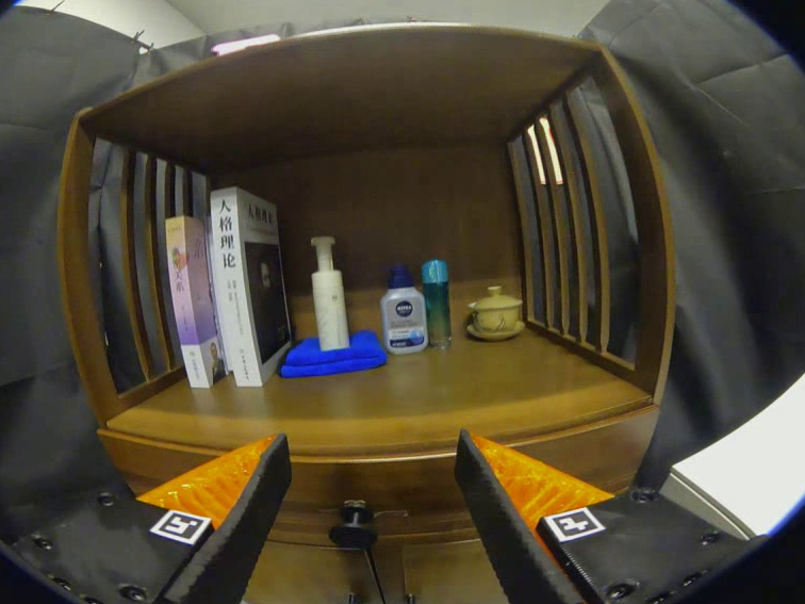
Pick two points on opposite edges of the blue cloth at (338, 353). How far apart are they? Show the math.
Actual span ≈ 12.2 cm
Edge pixels: (285, 361), (381, 347)
Span in pixels = sqrt((381 - 285)^2 + (361 - 347)^2) = 97 px
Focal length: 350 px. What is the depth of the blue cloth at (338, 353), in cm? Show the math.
Distance = focal length * actual span / span in pixels = 350 * 12.2 / 97 = 44.0 cm
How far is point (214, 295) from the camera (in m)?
0.410
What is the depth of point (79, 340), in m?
0.247
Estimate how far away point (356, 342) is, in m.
0.490
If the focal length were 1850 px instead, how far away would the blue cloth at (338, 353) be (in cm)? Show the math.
Distance = focal length * actual span / span in pixels = 1850 * 12.2 / 97 = 232.7 cm
